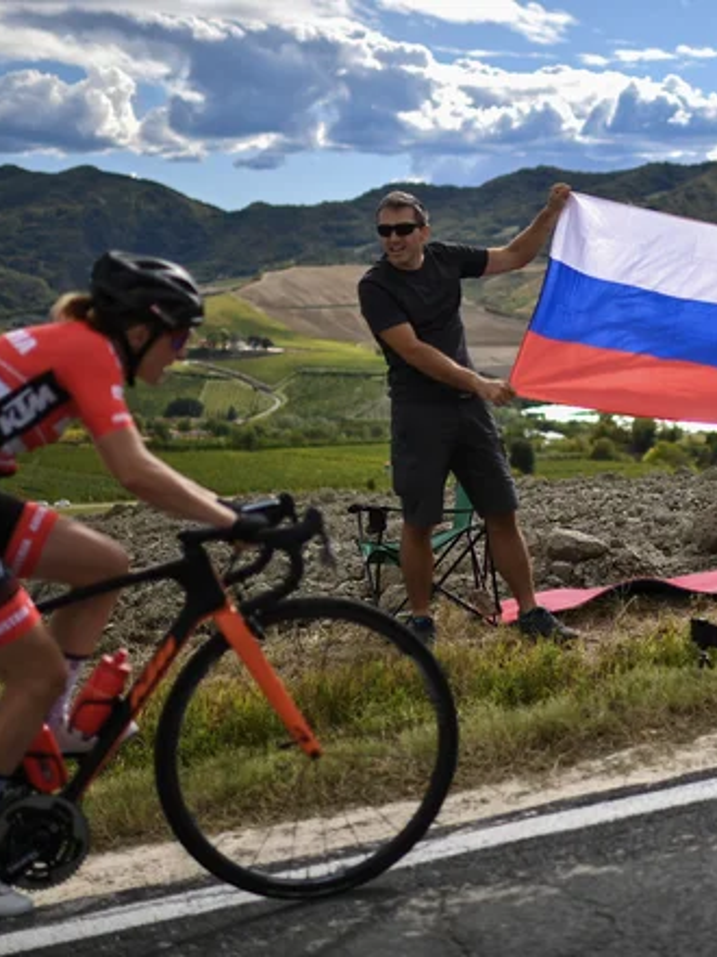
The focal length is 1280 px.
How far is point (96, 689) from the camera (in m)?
4.039
